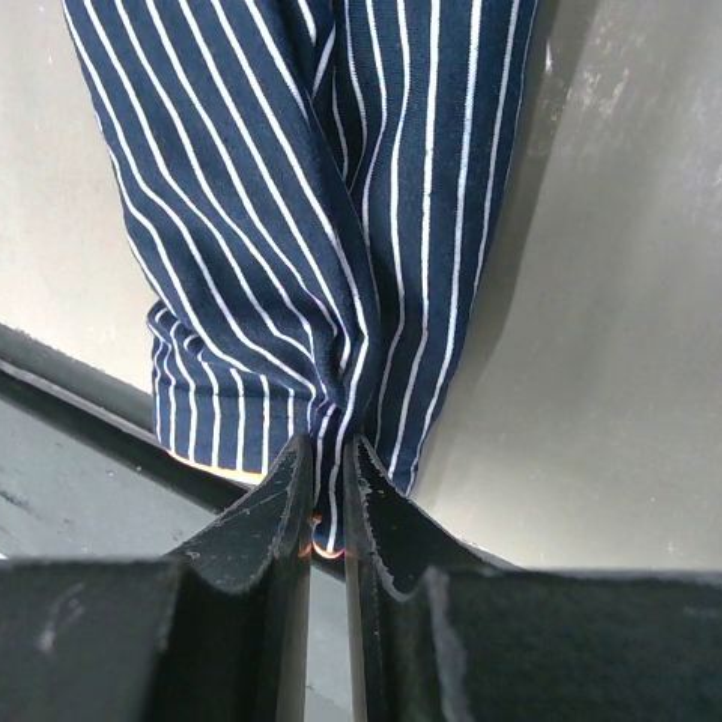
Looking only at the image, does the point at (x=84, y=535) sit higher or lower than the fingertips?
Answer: Lower.
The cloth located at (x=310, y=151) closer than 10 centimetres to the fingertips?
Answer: Yes.
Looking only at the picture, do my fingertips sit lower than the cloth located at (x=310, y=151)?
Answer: Yes.
